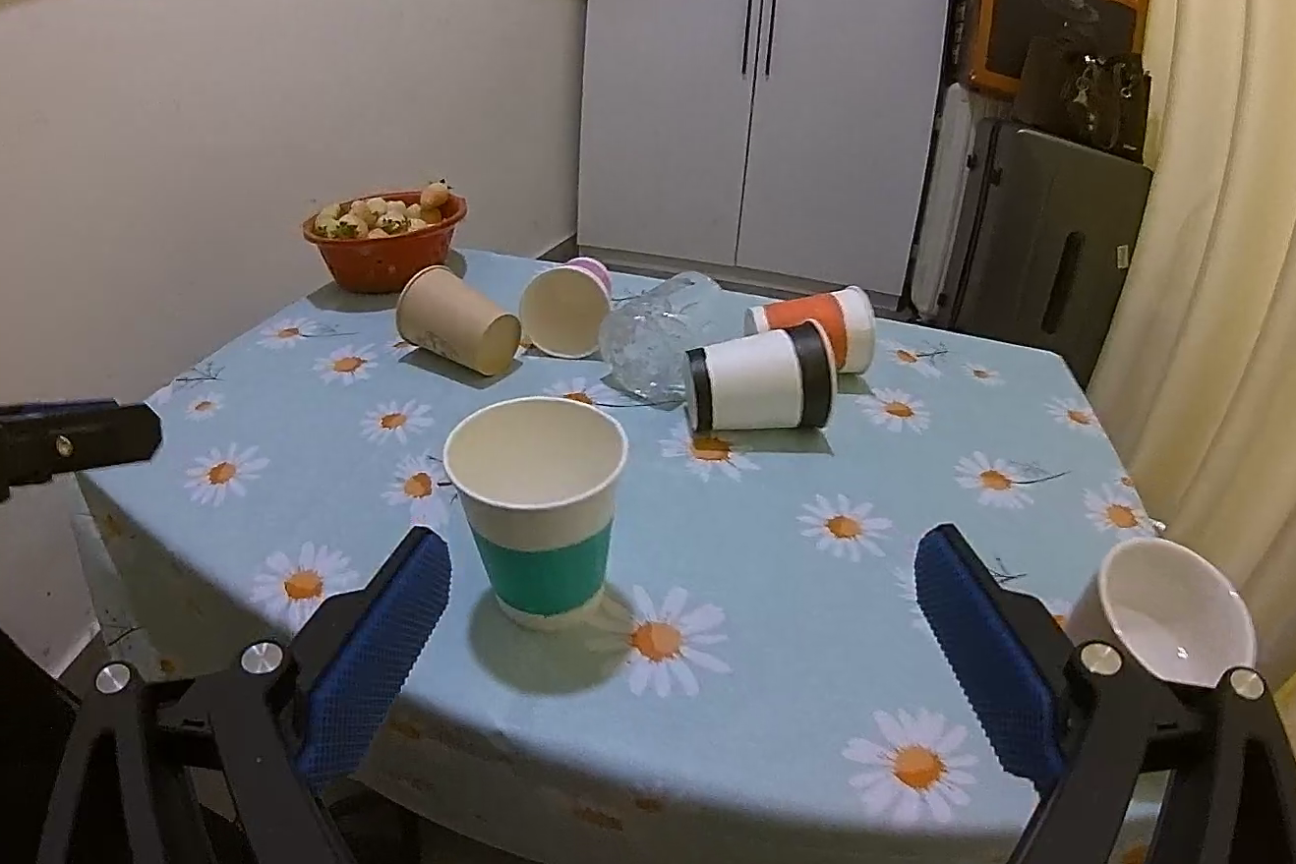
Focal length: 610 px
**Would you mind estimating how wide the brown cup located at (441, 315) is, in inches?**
2.3 in

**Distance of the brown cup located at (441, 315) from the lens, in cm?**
43.6 cm

